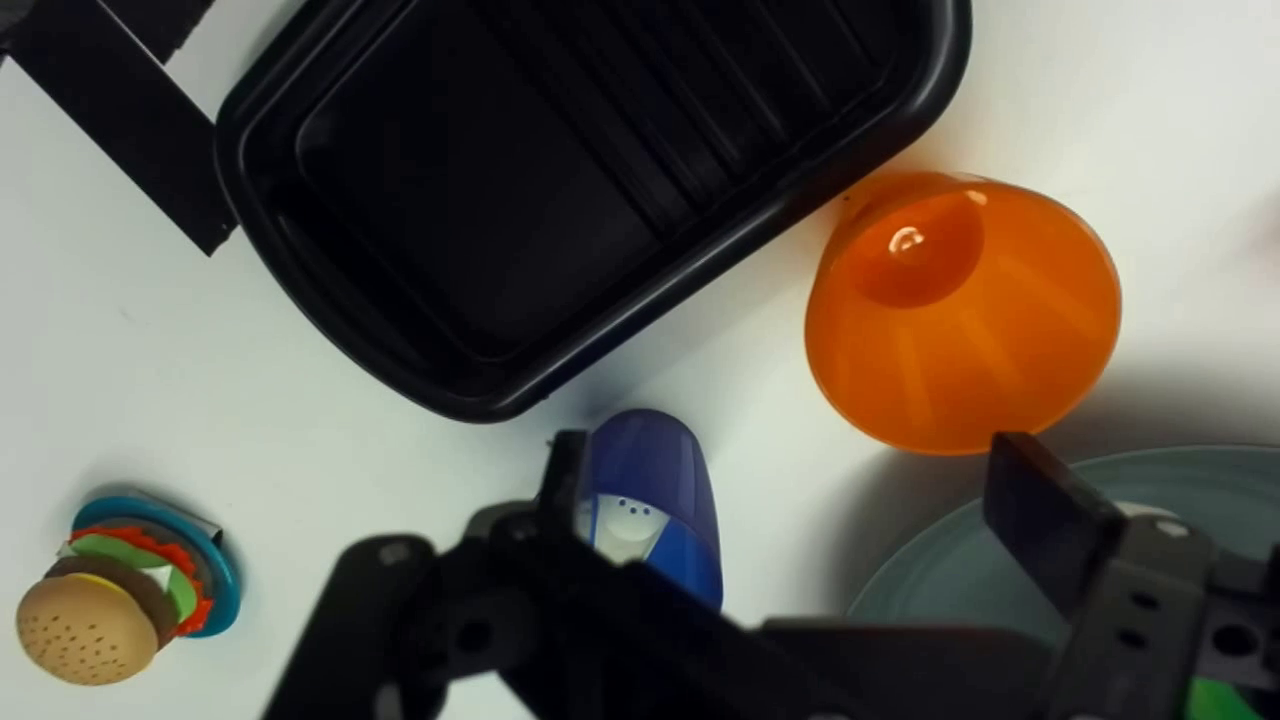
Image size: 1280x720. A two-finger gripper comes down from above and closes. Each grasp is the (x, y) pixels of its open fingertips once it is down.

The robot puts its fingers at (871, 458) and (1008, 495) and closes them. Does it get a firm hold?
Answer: No

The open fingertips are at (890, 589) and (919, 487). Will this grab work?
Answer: No

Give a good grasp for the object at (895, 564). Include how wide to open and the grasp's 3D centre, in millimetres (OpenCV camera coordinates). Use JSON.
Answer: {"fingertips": [[844, 612], [936, 489]], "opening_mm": 83, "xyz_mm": [113, 89, 339]}

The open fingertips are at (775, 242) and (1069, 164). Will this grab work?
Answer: Yes

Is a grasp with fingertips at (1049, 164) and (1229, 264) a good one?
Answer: No

